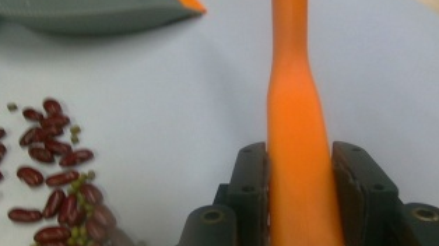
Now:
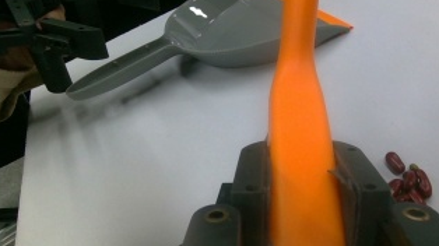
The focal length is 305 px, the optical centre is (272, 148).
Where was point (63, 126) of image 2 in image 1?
out of view
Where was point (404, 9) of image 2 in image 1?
[264, 3]
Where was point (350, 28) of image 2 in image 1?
[203, 12]
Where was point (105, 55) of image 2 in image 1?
moved
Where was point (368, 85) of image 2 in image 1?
[202, 90]
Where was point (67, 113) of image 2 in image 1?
out of view
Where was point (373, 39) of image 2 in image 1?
[223, 33]
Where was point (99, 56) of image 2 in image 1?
moved
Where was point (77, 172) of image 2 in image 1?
out of view
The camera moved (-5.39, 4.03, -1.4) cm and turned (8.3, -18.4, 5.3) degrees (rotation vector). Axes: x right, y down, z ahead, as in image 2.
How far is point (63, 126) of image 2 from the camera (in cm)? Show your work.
Same point in image 1: out of view, so can't triangulate
Depth: about 31.5 cm
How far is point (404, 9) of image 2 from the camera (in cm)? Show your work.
Same point in image 1: (264, 3)
Lens distortion: small
Without the rotation = (264, 3) rotated by (-8.3, 18.4, -5.3) degrees = (351, 47)
Disparity in x = 351 - 404 = -53 px
Pixels from centre = 351 - 272 = 79 px
Depth = (focal length * move right - pixels from centre * move ahead) / disparity = (305 * (-5.39) - 79 * (-1.4)) / (-53) = (-1643.95 - (-110.6)) / (-53) = -1533.35 / (-53) = 28.9 cm
